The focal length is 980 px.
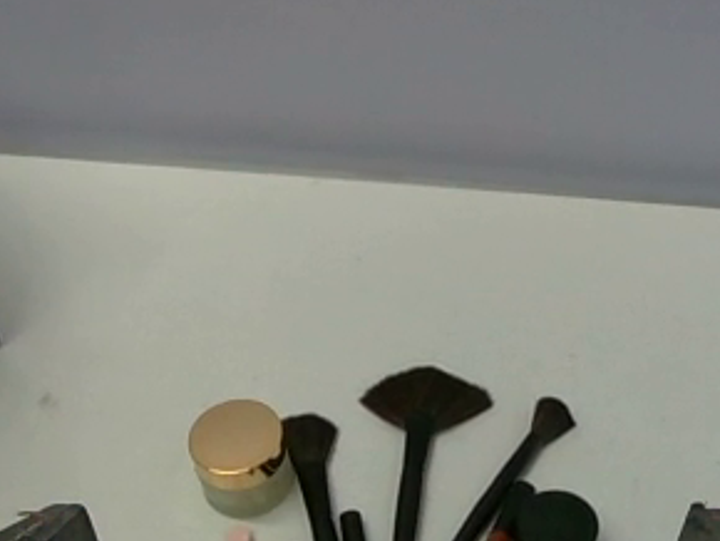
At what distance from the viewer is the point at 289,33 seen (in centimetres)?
76.8

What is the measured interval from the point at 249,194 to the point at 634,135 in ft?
0.99

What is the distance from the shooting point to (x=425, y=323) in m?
0.68

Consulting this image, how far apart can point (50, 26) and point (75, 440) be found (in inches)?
14.32

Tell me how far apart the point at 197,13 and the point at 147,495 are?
0.38m

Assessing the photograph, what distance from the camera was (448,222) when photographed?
29.76 inches

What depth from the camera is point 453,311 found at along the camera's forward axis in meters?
0.69

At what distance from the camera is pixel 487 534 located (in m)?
0.55

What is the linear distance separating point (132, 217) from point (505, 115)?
0.995ft

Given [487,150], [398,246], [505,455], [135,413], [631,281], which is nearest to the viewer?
[505,455]

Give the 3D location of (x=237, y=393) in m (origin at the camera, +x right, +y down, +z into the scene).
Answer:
(-0.081, 0.082, 0.647)

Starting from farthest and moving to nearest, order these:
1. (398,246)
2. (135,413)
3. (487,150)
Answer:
(487,150)
(398,246)
(135,413)

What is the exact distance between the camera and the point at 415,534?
1.799ft

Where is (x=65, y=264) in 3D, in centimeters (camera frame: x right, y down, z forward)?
(-22.4, -0.4, 75.6)

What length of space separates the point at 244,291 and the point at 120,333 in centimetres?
9.3

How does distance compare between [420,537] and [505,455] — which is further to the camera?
[505,455]

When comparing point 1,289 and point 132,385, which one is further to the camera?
point 1,289

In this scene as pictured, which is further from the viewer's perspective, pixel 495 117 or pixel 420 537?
pixel 495 117

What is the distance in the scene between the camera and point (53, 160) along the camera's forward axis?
85.9 cm

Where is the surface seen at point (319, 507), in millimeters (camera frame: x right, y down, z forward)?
(-24, 139, 565)

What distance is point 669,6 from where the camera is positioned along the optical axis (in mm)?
680

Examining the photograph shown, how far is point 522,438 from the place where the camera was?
601 mm

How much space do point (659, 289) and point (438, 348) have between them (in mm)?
164
